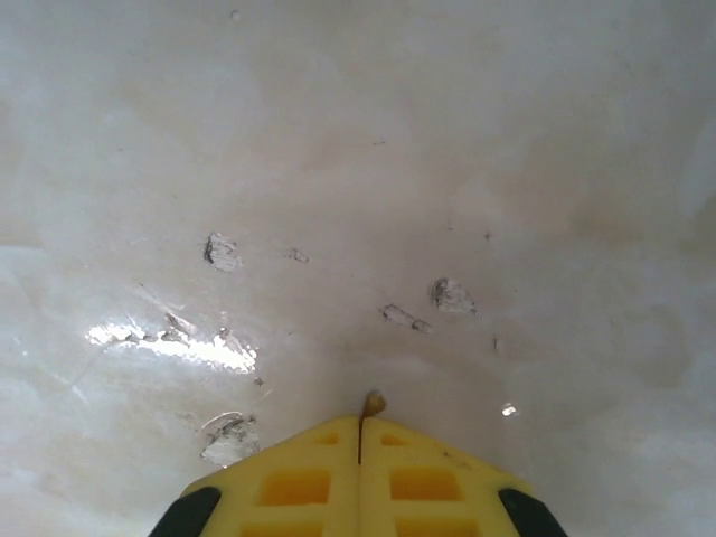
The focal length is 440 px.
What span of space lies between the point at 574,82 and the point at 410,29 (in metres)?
0.032

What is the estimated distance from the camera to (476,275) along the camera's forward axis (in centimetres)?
8.8

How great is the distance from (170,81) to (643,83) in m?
0.089

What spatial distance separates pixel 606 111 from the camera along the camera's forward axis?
82mm

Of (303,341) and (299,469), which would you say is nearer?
(299,469)

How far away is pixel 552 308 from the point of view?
8.8 centimetres

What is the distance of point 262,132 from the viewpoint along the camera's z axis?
85 millimetres

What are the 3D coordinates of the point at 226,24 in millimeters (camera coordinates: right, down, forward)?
(-25, -47, 82)

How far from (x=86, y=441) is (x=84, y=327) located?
26 mm

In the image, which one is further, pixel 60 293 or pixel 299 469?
pixel 60 293

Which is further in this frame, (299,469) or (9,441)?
(9,441)

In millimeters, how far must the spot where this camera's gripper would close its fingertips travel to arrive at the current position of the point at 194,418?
37

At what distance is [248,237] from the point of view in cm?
8.8

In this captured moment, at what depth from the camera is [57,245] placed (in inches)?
3.55

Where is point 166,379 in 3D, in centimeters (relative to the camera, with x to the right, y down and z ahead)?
(-4.1, 2.3, 9.4)

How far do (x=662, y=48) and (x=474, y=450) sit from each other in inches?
3.38

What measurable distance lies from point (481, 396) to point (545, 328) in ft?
0.063

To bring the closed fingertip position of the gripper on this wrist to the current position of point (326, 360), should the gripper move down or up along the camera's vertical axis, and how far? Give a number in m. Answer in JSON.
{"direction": "up", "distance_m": 0.017}

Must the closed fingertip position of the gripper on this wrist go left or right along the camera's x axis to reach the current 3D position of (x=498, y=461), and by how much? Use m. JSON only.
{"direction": "right", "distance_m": 0.029}

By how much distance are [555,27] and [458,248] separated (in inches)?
1.73

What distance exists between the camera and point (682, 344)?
0.088 m

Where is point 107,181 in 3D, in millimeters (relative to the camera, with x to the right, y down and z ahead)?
(-50, -18, 88)

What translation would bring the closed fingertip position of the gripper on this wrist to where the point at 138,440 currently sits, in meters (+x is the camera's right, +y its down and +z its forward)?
(-0.049, 0.002, 0.003)

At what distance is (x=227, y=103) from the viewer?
0.276ft

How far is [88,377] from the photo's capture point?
0.310ft
